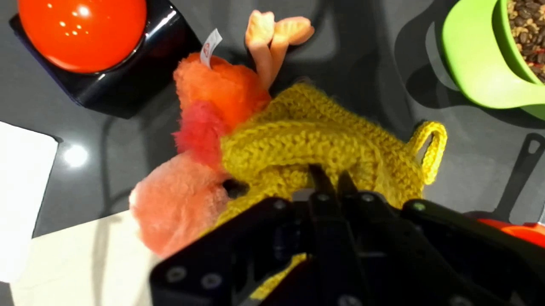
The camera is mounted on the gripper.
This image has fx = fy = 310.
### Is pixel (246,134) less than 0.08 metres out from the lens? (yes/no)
no

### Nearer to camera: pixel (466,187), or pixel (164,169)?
Pixel (164,169) is nearer.

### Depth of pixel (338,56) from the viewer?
I'd estimate 0.310 metres.

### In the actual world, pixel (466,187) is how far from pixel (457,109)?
Around 0.076 metres.

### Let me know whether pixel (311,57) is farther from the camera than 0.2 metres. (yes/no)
yes

